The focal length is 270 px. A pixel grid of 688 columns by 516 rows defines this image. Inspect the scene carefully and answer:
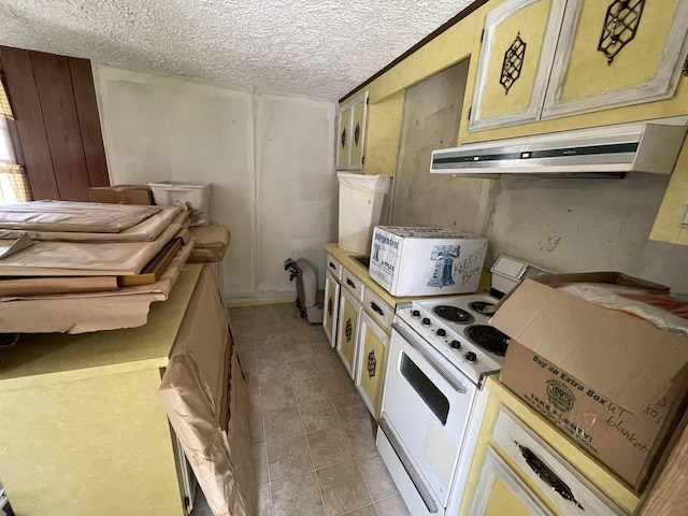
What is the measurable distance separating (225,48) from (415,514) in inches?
113

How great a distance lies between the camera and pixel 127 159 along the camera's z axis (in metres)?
2.47

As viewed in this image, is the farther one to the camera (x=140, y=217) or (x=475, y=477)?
(x=140, y=217)

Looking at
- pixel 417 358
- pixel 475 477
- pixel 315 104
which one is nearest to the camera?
pixel 475 477

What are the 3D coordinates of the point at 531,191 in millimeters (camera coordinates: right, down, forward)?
(912, -321, 1327)

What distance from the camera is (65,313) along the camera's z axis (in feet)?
2.49

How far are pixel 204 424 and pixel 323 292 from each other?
2.07 meters

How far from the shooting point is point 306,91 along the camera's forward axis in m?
2.69

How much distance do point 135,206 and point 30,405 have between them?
38.7 inches

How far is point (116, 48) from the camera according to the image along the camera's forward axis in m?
1.97

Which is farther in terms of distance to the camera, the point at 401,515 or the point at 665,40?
the point at 401,515

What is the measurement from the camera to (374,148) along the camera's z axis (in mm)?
2361

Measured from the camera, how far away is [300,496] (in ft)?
4.28

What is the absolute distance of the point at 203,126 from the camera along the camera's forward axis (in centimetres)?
258

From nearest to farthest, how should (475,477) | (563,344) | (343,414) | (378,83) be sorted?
(563,344) < (475,477) < (343,414) < (378,83)

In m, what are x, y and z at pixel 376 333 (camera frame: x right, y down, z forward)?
(0.19, 0.44, 1.58)

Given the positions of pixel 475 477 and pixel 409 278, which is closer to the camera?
pixel 475 477

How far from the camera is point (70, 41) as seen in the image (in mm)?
1881

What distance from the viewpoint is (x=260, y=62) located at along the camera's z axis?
6.77 ft

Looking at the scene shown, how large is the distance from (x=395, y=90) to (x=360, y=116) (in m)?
0.55

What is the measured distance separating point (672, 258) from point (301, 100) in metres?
2.91

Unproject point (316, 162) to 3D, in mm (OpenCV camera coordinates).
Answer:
(-303, -1050, 3012)

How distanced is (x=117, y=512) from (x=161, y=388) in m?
0.60
